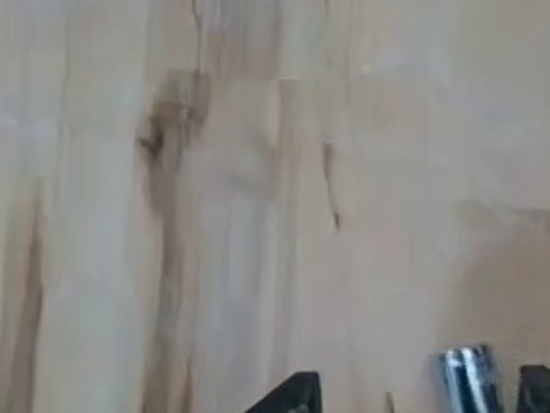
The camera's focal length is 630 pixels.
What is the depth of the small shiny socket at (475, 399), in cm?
16.9
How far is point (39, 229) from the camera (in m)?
0.161
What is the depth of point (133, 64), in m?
0.171
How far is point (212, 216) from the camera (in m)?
0.168
